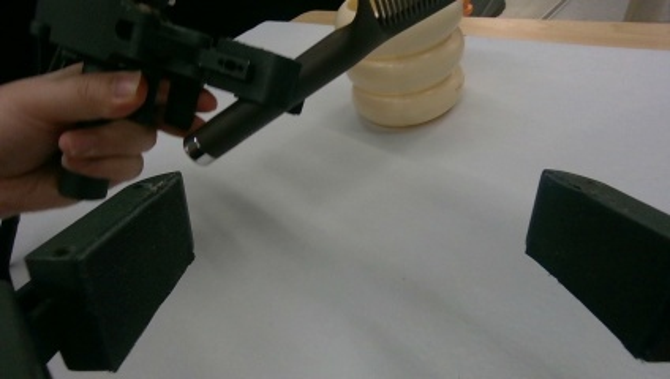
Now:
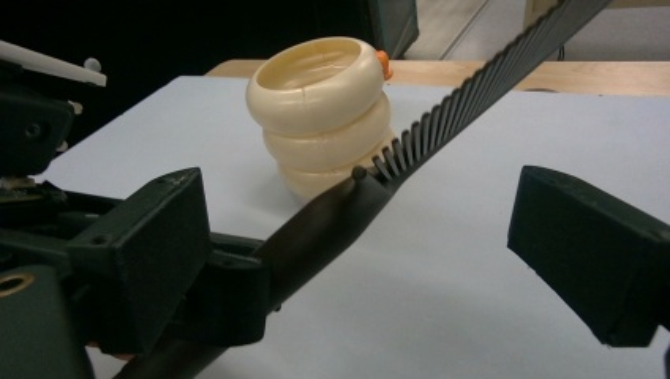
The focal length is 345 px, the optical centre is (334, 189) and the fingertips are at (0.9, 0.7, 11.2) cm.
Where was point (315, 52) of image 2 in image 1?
out of view
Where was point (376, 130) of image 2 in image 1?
[447, 63]
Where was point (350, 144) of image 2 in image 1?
[421, 71]
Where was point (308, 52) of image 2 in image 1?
out of view
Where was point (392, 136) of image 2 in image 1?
[462, 74]
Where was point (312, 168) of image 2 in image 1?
[384, 92]
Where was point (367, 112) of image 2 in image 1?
[441, 44]
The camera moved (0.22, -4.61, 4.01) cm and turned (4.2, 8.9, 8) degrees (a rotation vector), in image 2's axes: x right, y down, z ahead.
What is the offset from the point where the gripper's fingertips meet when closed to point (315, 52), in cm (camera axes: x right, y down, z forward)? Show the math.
In image 1: out of view, so can't triangulate
Depth by eye ~ 28.5 cm
Right of the camera = (x - centre x) * depth / focal length = (315 - 334) * 28.5 / 345 = -1.6 cm
Down from the camera = (y - centre y) * depth / focal length = (52 - 189) * 28.5 / 345 = -11.3 cm
Offset = (right, down, depth) - fingertips = (-1.6, -11.3, 28.5) - (0.9, 0.7, 11.2) = (-2.5, -12.0, 17.3) cm
Would the fingertips close on that exact spot? no
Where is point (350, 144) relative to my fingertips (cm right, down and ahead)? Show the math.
In image 1: (421, 71)
Lens distortion: small
With the camera's turn undone = (421, 71) rotated by (-4.2, -8.9, -8) degrees = (350, 94)
Shift in y = 94 - 144 = -50 px
Pixels from centre = 94 - 189 = -95 px
Depth = (focal length * move down - pixels from centre * move ahead) / shift = (345 * (-4.61) - (-95) * 4.01) / (-50) = (-1590.45 - (-380.95)) / (-50) = -1209.5 / (-50) = 24.2 cm
Right of the camera = (x - centre x) * depth / focal length = (350 - 334) * 24.2 / 345 = 1.1 cm
Down from the camera = (y - centre y) * depth / focal length = (144 - 189) * 24.2 / 345 = -3.2 cm
Offset = (right, down, depth) - fingertips = (1.1, -3.2, 24.2) - (0.9, 0.7, 11.2) = (0.2, -3.9, 13.0) cm
Would the fingertips close on that exact spot? no
